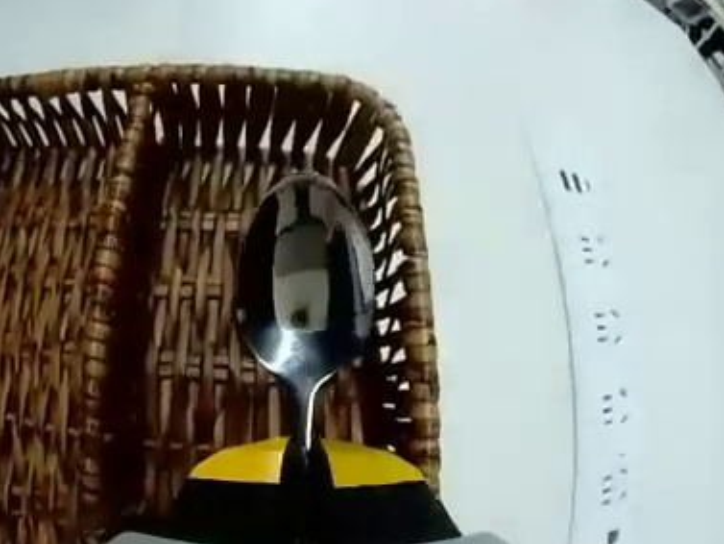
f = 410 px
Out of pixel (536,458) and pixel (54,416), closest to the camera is pixel (54,416).
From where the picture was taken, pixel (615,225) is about 206mm away.
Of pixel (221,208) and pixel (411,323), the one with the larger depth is pixel (221,208).
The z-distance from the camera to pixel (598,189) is 214mm.
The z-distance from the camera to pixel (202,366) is 120mm.
